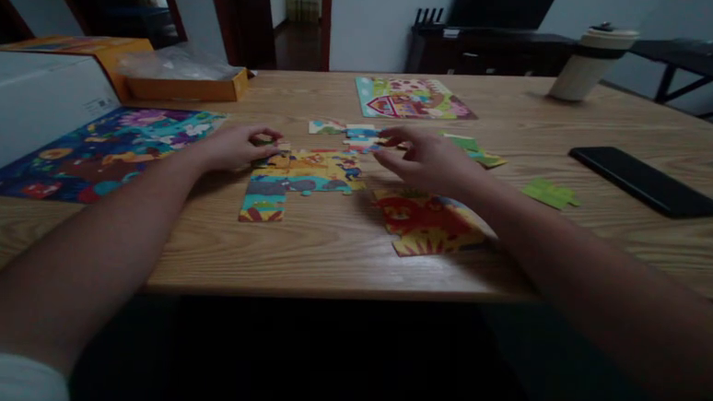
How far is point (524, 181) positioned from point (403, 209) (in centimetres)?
20.1

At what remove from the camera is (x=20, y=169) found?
356 mm

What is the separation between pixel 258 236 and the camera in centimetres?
31.9

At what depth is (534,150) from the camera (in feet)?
1.640

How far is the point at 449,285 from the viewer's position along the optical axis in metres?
0.307

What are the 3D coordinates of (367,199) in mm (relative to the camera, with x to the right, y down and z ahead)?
(12, -3, 378)

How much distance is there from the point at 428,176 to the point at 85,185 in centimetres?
42.3

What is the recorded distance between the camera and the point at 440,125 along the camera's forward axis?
1.805 feet

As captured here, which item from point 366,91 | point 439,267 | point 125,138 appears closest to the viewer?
point 439,267

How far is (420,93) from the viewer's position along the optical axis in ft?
2.240

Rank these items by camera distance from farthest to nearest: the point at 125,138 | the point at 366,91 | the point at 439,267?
the point at 366,91 → the point at 125,138 → the point at 439,267

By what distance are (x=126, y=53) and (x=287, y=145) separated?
1.473 ft

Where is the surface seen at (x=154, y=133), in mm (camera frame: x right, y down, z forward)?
(-344, -148, 445)

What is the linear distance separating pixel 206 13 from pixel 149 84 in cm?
222.1

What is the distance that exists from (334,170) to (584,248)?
0.914 ft

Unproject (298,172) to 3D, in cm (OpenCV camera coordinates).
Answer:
(-8.3, -5.3, 40.5)

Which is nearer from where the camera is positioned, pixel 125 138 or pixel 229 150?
pixel 229 150

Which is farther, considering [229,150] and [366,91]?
[366,91]

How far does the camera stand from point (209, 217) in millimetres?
331

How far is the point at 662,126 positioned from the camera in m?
0.634

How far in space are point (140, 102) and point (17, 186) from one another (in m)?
0.335

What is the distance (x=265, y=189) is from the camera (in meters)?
0.376

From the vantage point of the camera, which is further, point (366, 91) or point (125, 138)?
point (366, 91)
